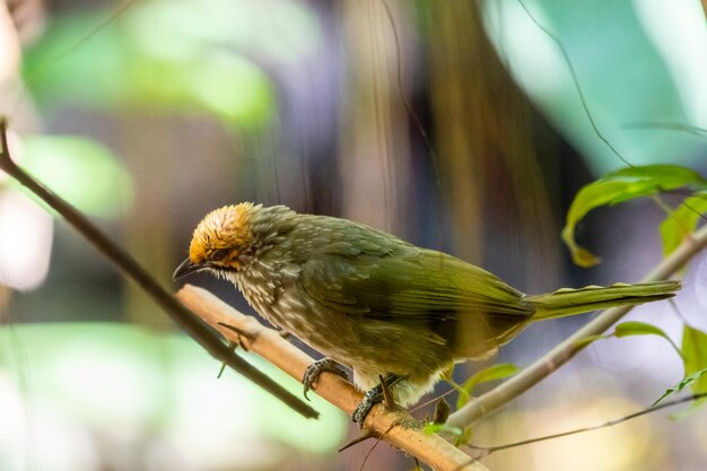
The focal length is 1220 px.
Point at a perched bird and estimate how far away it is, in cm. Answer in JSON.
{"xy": [377, 297], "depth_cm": 67.4}
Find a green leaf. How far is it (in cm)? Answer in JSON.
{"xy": [622, 193], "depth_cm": 58.8}
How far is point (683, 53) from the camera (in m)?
0.60
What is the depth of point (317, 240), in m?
0.67
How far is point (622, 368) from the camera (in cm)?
62.1
